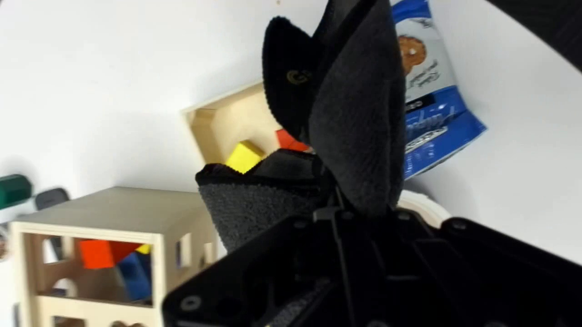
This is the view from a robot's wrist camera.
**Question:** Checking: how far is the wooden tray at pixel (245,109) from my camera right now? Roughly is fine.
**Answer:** Maybe 40 centimeters.

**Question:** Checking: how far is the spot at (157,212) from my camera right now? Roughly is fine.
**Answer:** Maybe 33 centimeters.

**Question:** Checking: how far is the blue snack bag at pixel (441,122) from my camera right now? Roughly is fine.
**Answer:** Maybe 36 centimeters.

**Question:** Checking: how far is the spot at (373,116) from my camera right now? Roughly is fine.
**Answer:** Maybe 13 centimeters.

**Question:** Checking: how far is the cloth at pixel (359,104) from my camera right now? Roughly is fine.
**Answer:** Maybe 13 centimeters.

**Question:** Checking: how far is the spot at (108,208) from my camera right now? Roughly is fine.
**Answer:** Maybe 33 centimeters.

